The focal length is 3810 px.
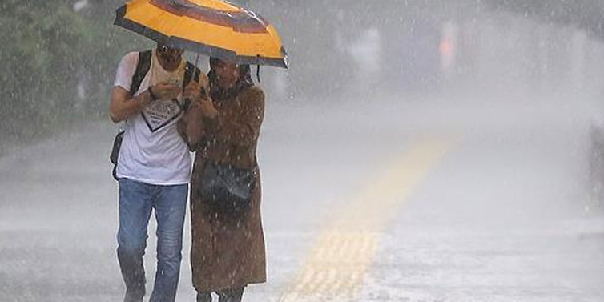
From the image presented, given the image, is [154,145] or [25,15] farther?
[25,15]

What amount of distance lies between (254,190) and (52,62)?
121ft

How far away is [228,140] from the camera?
61.8ft

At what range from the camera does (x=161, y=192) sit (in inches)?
756

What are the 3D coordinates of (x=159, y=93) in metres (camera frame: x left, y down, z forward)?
(0.70, -0.28, 18.64)

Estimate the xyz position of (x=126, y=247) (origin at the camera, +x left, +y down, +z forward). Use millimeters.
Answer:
(890, 493, 19334)

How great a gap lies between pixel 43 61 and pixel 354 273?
26443mm

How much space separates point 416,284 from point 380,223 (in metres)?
9.09

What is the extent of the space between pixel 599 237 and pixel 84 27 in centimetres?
2660

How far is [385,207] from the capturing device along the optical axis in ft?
124

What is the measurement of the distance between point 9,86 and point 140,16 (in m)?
31.8

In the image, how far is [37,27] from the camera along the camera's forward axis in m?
52.9

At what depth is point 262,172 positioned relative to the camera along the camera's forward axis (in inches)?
1807

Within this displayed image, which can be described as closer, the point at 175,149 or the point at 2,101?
the point at 175,149

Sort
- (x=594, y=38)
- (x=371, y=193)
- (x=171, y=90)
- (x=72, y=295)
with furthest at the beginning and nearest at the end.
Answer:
(x=594, y=38) → (x=371, y=193) → (x=72, y=295) → (x=171, y=90)

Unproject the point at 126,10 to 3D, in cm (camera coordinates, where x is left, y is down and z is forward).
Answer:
(88, -70, 1909)

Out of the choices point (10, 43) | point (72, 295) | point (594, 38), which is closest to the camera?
point (72, 295)

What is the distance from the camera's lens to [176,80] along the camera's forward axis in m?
19.1

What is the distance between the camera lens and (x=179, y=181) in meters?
19.2

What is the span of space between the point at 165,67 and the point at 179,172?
55cm

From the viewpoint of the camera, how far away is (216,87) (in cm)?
1912

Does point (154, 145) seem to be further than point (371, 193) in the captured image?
No

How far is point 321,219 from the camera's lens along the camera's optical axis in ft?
113
